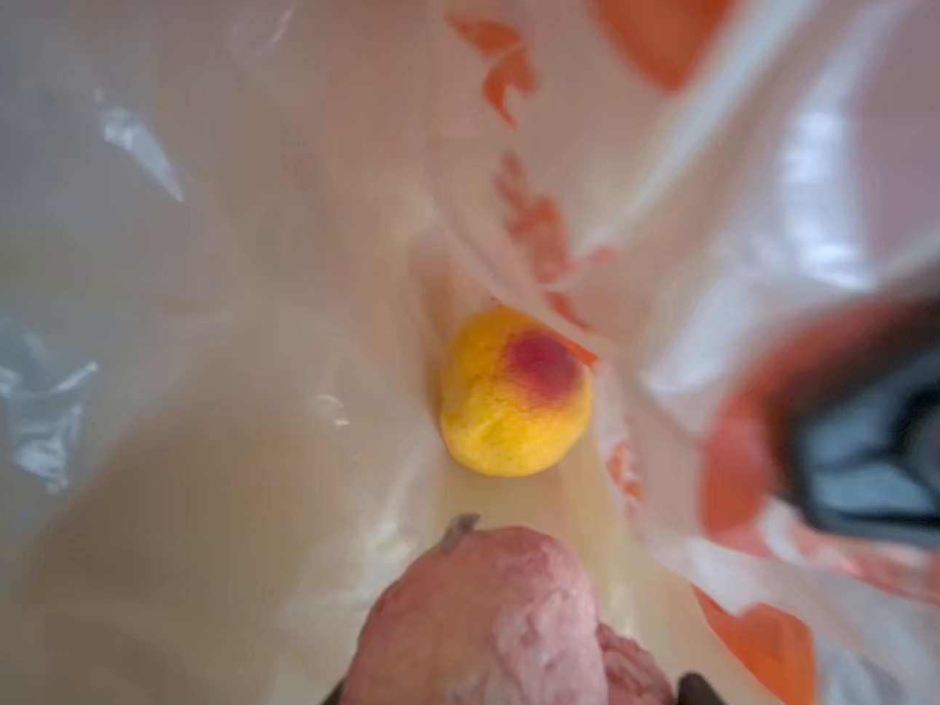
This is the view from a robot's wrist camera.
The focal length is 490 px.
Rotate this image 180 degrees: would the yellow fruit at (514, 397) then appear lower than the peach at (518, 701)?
yes
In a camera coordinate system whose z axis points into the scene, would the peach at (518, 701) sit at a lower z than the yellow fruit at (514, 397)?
yes
